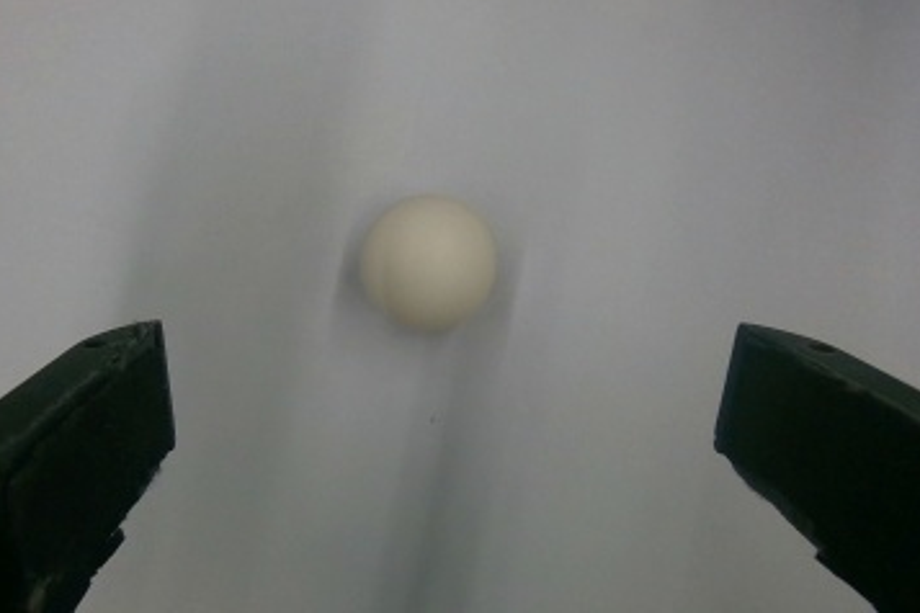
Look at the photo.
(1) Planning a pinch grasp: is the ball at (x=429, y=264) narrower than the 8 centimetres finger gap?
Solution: Yes
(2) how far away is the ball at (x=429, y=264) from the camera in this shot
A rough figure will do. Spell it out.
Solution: Fifteen centimetres
